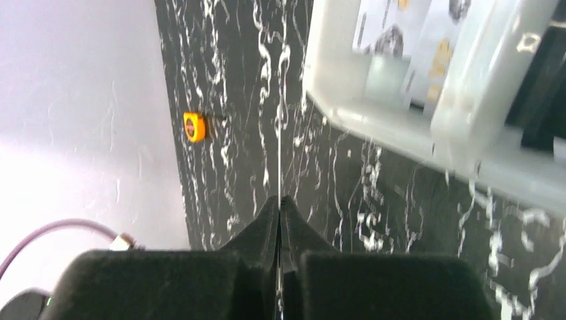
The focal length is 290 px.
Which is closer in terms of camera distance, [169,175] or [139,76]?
[139,76]

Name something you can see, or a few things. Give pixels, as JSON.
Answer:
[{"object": "clear bin", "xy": [373, 113]}]

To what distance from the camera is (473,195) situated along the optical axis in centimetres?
23.3

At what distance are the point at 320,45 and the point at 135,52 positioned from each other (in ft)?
1.92

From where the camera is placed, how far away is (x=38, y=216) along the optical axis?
0.61 m

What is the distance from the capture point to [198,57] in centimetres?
54.2

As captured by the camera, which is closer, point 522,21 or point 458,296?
point 458,296

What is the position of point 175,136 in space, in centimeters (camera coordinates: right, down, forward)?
(-26.7, -6.6, 71.7)

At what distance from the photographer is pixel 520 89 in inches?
7.62

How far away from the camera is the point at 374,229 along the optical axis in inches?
12.44

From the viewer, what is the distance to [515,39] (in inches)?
5.55

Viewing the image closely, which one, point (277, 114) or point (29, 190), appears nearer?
point (277, 114)

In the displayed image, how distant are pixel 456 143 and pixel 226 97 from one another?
0.39 m

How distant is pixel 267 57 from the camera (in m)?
0.39

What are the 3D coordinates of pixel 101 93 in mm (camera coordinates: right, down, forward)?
(-399, -153, 630)

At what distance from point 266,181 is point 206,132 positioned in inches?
7.95

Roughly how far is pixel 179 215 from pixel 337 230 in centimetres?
58.4

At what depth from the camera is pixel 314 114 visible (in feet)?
1.15
